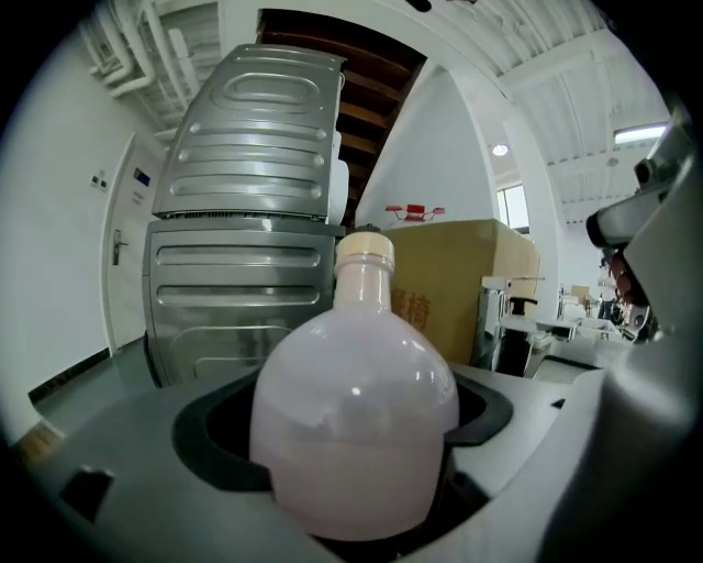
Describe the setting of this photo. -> Indoor workspace with white walls
the depth at the cardboard box at (455, 279), in centimeters? Round it. -> 32
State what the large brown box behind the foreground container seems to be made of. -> It seems to be made of cardboard.
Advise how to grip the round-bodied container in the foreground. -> Gently, keeping it upright
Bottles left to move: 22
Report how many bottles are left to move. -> There are 22 bottles left to move.
